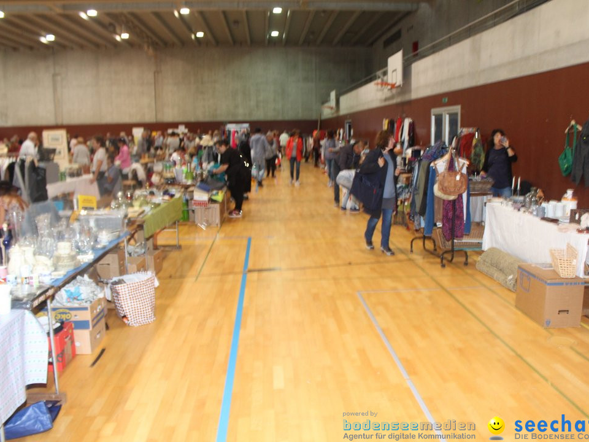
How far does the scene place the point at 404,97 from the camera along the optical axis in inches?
561

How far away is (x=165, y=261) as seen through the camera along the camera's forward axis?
6834mm

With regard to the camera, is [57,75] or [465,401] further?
[57,75]

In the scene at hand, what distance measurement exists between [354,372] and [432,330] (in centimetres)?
105

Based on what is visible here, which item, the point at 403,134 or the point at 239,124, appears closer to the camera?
the point at 403,134

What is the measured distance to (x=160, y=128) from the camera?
26.1m

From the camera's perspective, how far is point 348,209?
10.5m

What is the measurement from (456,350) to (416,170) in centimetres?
334

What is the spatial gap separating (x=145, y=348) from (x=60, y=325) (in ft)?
2.18

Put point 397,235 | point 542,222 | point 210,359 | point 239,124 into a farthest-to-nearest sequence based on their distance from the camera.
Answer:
1. point 239,124
2. point 397,235
3. point 542,222
4. point 210,359

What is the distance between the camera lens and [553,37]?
22.9 ft

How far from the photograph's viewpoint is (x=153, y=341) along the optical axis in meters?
4.30

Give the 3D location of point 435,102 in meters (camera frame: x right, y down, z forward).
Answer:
(3.16, -2.66, 11.83)

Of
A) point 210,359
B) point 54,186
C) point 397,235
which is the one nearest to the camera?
point 210,359

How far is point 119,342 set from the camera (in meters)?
4.27

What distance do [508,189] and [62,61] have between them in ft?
77.8

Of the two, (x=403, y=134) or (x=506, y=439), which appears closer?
(x=506, y=439)

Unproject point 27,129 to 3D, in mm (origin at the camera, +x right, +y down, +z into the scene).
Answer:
(-12851, -4393, 25575)

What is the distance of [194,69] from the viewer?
25.6 meters

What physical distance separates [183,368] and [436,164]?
383cm

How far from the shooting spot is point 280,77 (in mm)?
26100

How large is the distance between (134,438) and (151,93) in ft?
81.2

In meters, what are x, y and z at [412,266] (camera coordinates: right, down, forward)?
(1.43, 0.55, 6.40)
